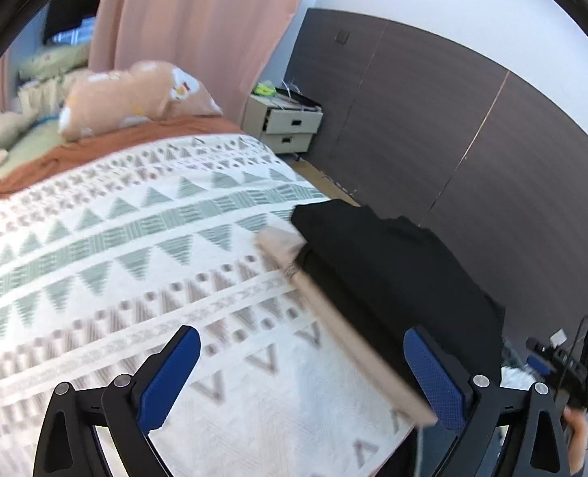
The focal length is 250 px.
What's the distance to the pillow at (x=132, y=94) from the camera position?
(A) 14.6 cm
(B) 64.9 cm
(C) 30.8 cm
B
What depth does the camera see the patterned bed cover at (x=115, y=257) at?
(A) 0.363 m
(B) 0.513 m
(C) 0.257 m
A
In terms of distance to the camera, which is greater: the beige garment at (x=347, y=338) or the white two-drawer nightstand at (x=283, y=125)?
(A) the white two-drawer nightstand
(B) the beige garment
A
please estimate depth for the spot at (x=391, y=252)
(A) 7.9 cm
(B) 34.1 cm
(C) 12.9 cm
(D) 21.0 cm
B
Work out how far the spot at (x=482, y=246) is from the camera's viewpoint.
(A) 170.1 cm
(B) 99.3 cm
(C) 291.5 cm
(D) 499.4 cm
B
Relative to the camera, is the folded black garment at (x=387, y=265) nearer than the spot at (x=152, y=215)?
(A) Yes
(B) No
A
